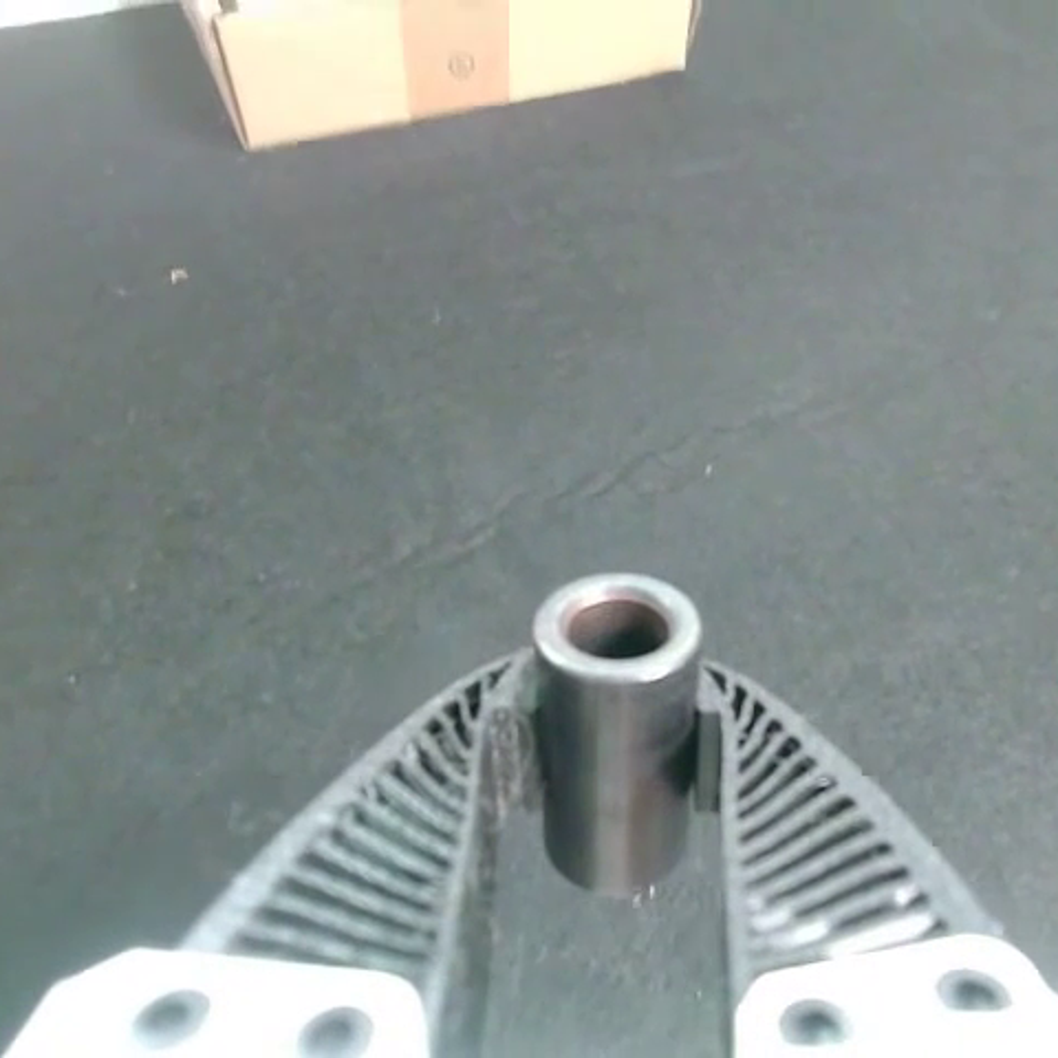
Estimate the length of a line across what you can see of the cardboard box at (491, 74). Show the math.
True size ≈ 17.4 cm
Opposite edges: (214, 74), (649, 74)
Size in the image = 649 − 214 = 435 px
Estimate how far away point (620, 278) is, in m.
0.358
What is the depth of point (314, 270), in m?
0.344
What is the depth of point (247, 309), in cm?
33.0
